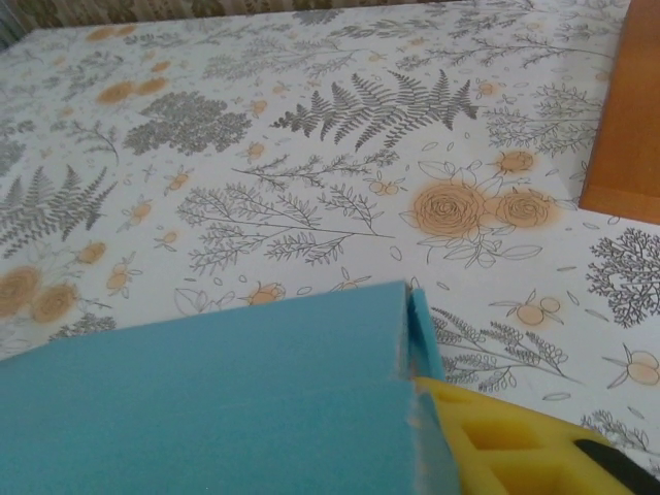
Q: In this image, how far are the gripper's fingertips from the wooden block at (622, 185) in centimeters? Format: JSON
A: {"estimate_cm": 19.6}
